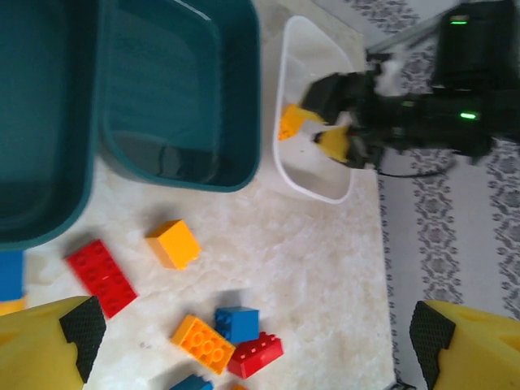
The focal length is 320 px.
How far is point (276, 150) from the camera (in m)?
0.364
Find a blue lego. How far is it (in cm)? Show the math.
Pixel: (237, 322)
Endpoints: (215, 325), (258, 325)
Span in pixels = 258 − 215 = 43 px
Real span ≈ 4.8 cm
Depth = focal length × real span / span in pixels = 320 × 4.8 / 43 = 35.7 cm
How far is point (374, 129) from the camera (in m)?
0.344
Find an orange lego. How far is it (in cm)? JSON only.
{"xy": [193, 336], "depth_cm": 31.8}
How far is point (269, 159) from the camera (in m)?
0.372
